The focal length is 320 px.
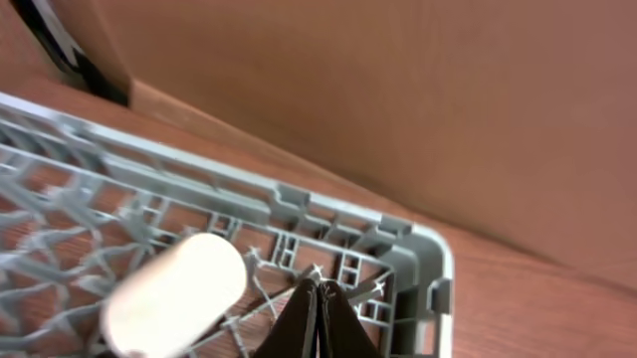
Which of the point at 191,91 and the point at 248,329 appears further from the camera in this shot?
the point at 191,91

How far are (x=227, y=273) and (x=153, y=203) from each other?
0.14 m

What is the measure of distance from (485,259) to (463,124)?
0.22 metres

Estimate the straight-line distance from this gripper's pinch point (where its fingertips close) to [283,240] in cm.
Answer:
25.6

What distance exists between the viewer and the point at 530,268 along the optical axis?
0.42 m

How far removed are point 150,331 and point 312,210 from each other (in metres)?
0.15

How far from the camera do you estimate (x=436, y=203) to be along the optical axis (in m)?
0.39

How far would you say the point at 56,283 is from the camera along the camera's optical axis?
10.83 inches

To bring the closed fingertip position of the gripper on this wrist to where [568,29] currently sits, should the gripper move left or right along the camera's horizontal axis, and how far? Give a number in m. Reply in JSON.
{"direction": "right", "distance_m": 0.147}

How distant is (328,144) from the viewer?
386mm

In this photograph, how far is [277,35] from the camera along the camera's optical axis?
0.27 m

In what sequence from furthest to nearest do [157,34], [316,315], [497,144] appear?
[157,34] > [497,144] > [316,315]

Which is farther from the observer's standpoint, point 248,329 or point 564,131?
point 248,329

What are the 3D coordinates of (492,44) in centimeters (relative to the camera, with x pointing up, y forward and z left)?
(8.8, 20.8, -11.2)

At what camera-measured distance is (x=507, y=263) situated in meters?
0.42

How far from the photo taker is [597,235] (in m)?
0.35

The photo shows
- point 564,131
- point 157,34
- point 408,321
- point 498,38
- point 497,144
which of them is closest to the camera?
point 498,38

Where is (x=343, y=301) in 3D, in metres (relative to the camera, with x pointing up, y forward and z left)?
(-0.029, 0.078, -0.006)

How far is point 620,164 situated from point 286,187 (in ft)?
0.90

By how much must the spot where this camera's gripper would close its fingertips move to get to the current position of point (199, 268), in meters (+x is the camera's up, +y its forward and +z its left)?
(-0.032, 0.145, 0.088)

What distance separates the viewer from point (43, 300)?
28.4 centimetres

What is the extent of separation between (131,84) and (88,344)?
331mm

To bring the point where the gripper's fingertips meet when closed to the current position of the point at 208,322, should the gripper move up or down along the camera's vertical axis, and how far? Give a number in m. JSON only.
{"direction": "down", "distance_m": 0.074}

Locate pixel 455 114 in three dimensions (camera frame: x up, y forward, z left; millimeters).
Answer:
(54, 268, -113)

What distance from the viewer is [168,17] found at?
307 mm

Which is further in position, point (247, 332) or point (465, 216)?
point (465, 216)

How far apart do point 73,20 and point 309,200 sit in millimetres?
364
